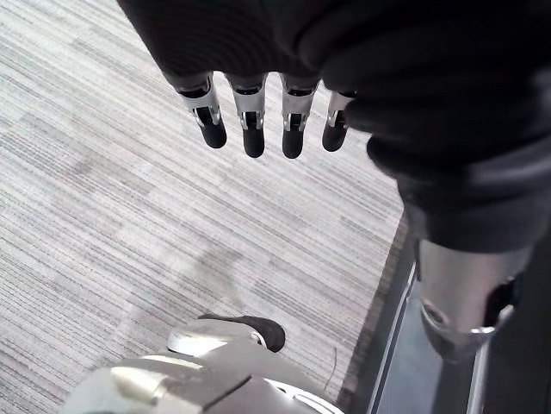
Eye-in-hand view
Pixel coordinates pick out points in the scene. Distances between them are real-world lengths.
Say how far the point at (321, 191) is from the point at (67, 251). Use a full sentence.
In the real scene, the point at (321, 191) and the point at (67, 251) are separated by 23.2 inches, point to point.
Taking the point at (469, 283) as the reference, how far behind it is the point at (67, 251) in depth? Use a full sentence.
Behind the point at (469, 283), at a greater camera distance, sits the point at (67, 251), by 18.4 inches.
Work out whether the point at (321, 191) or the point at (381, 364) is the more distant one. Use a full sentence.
Between the point at (321, 191) and the point at (381, 364), the more distant from the lens is the point at (321, 191).
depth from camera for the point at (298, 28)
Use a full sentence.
The point at (298, 28) has a depth from the camera of 2.3 inches.
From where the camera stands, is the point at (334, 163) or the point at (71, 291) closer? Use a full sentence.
The nearer to the camera, of the point at (334, 163) and the point at (71, 291), is the point at (71, 291).
